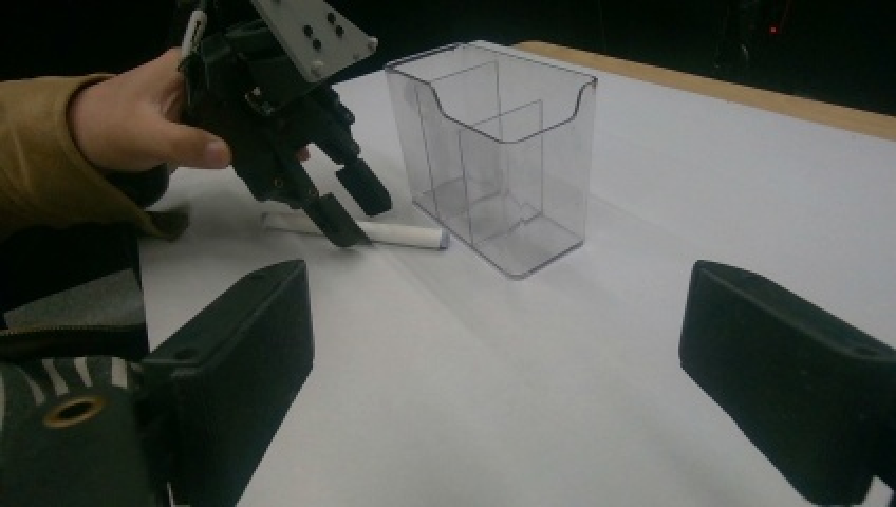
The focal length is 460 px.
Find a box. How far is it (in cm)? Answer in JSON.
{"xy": [459, 79], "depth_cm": 28.3}
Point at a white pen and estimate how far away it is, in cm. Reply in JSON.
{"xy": [419, 237], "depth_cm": 29.7}
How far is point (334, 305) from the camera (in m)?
0.27
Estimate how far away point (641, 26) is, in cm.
184.7
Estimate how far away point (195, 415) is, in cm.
5.8
